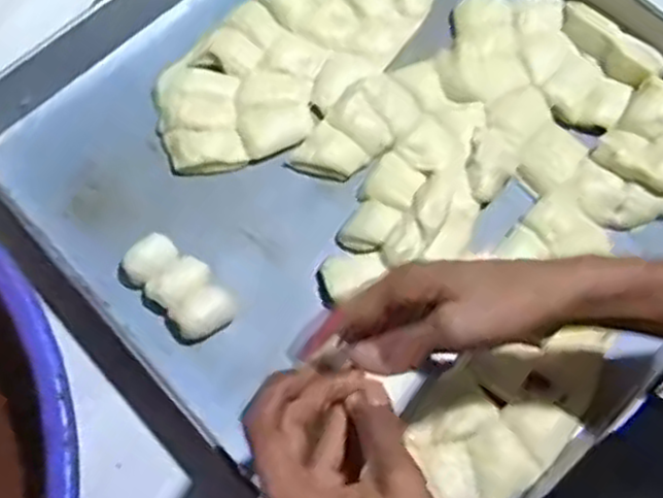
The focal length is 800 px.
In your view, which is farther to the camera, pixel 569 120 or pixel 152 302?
pixel 569 120

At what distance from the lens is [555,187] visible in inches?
23.71

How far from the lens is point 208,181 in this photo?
59.7 cm

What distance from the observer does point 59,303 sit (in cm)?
55.7

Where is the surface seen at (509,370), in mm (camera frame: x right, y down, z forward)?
(118, 81, 550)

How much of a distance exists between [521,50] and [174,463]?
16.07 inches

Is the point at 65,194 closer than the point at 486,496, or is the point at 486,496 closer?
the point at 486,496

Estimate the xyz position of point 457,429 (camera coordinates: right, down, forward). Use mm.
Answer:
(82, 118, 535)

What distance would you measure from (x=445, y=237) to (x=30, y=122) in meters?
0.331

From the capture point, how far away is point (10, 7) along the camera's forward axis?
63.7 centimetres

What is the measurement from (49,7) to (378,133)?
293 millimetres

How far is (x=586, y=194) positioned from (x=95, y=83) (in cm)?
38.5

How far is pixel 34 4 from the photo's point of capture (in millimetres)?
640

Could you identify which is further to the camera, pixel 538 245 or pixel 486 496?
pixel 538 245

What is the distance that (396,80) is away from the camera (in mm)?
626

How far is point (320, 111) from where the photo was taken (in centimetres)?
61.9

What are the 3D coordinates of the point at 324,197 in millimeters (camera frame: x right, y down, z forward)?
(-6, -39, 595)

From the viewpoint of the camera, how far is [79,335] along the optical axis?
554 mm

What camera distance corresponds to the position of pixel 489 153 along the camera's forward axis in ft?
1.998

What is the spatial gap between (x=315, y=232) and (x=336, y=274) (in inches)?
1.46

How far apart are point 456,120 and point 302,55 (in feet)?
0.434
